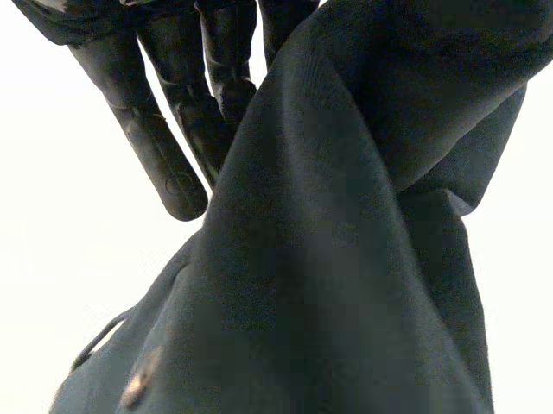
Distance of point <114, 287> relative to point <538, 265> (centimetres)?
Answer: 66.0 cm
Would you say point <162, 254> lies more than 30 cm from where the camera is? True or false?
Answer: True
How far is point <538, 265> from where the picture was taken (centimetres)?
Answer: 49.5 cm
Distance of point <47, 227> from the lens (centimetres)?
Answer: 54.9 cm
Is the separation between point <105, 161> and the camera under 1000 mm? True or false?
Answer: True
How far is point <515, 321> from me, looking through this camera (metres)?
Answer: 0.432 m
